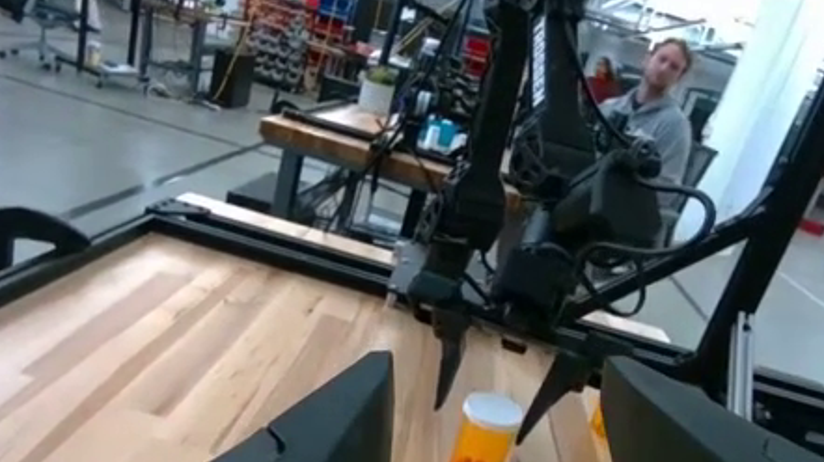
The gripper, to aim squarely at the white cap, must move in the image down.
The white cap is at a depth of 461 millimeters.
